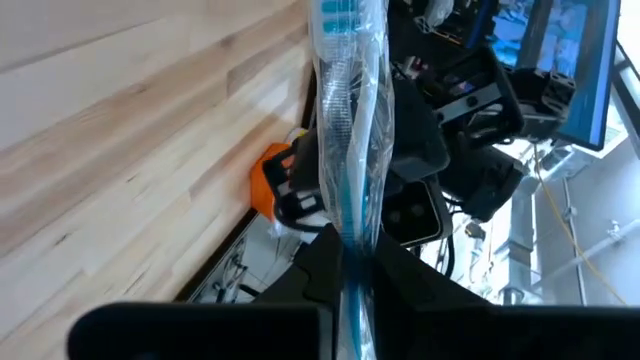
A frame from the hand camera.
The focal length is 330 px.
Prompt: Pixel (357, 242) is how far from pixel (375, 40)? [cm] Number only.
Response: 5.4

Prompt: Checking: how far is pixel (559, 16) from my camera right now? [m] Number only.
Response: 1.015

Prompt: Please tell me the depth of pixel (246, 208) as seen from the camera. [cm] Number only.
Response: 68.1

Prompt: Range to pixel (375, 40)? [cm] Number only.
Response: 8.7

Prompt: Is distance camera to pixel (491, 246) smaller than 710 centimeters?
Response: Yep.

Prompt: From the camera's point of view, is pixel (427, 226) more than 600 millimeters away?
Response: Nope.

